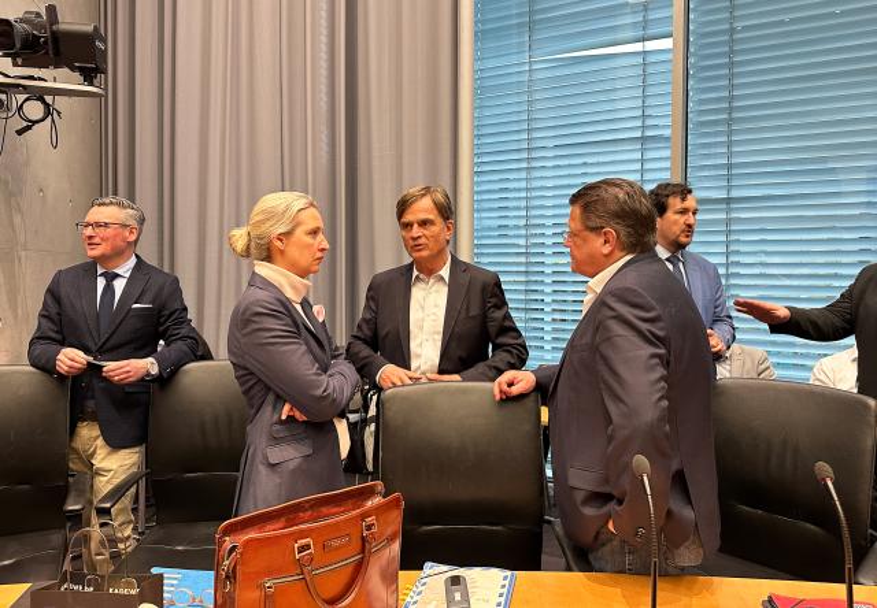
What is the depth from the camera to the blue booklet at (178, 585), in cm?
164.8
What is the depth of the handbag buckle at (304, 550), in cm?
126.8
